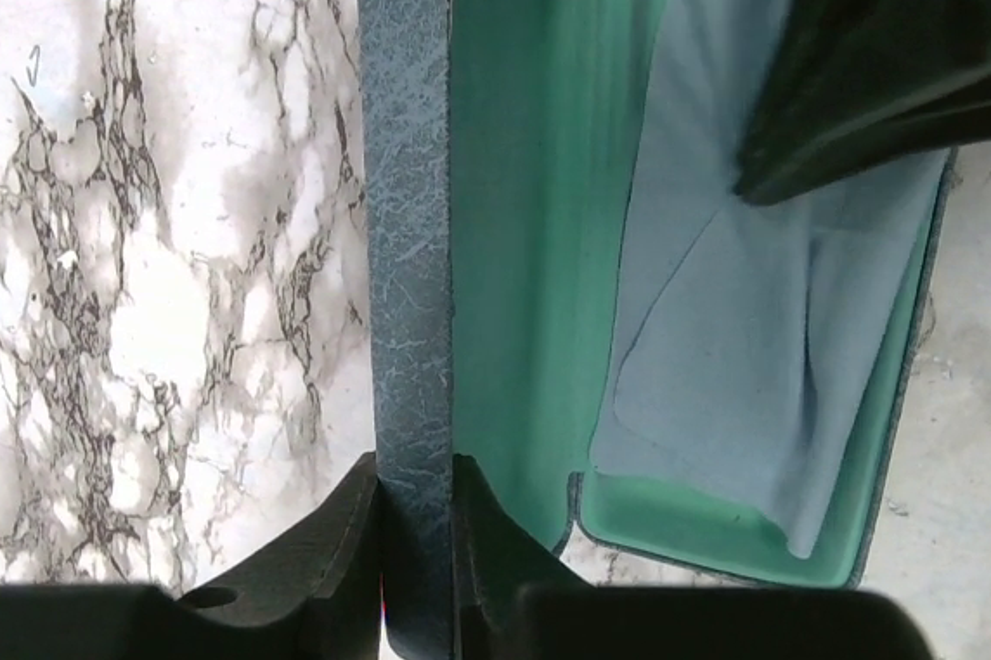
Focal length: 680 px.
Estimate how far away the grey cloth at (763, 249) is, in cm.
14.4
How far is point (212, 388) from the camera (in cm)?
23.2
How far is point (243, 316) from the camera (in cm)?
21.8
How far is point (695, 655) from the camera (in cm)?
3.1
